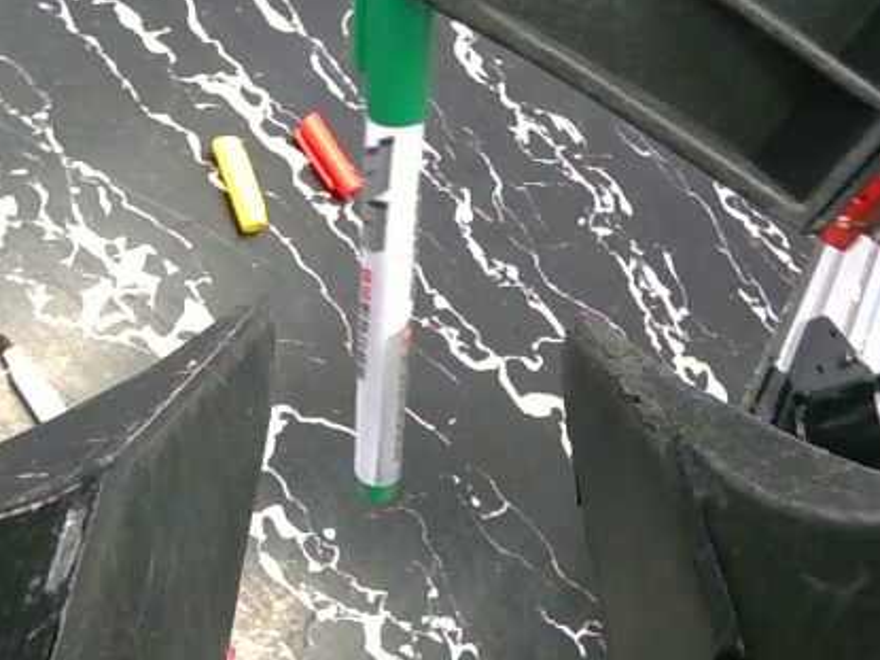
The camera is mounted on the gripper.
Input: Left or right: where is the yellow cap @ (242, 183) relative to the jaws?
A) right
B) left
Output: B) left
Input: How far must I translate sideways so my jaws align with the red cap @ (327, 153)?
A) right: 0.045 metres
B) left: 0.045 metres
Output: B) left: 0.045 metres
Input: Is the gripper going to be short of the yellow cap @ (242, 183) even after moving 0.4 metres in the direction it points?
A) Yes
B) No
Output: B) No
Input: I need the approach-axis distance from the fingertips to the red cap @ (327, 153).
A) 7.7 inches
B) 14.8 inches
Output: A) 7.7 inches
